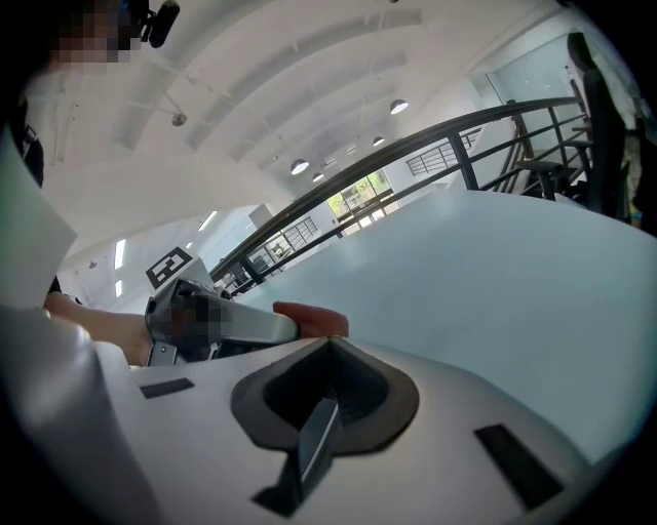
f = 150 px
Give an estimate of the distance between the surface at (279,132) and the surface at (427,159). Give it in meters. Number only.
5.149
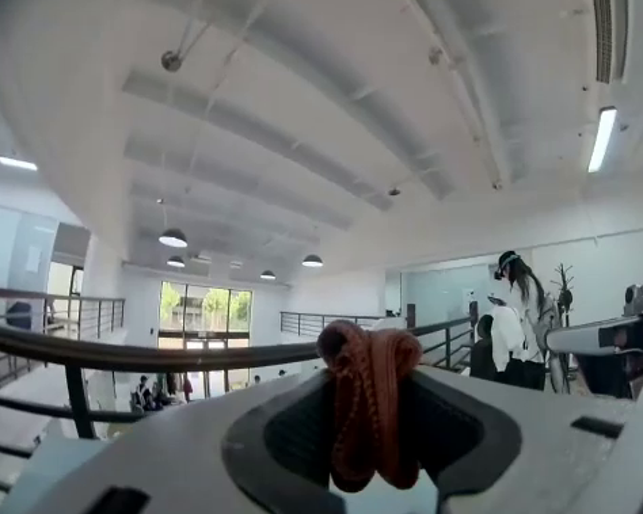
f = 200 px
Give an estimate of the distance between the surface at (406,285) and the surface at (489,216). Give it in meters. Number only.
3.093
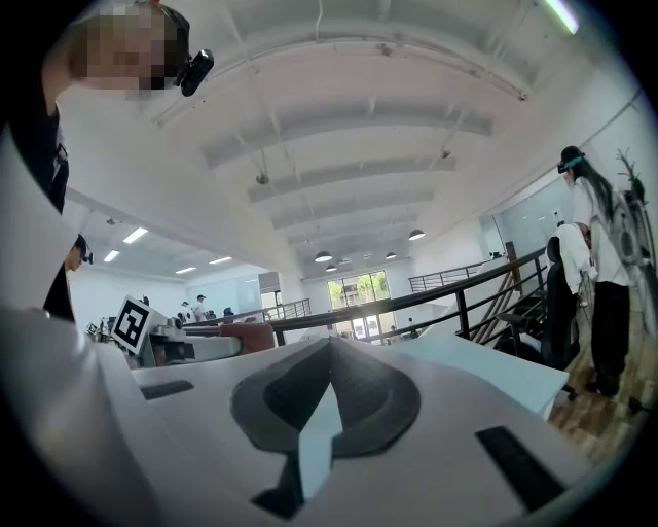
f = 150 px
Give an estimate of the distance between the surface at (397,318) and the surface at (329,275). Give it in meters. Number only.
3.674
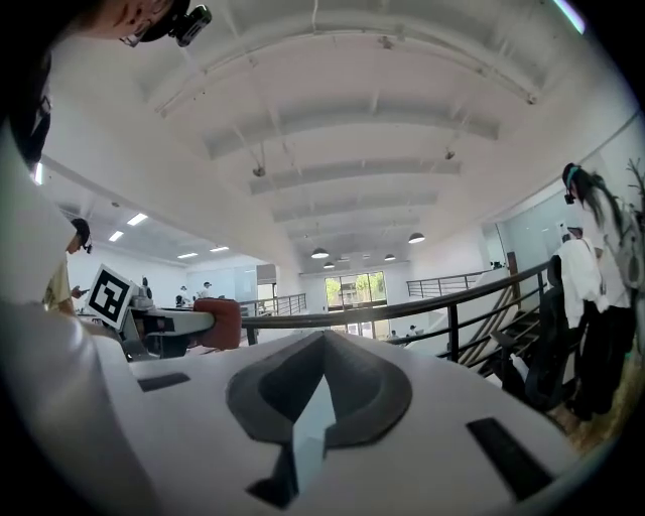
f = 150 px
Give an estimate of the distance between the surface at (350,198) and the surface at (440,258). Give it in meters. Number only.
3.827
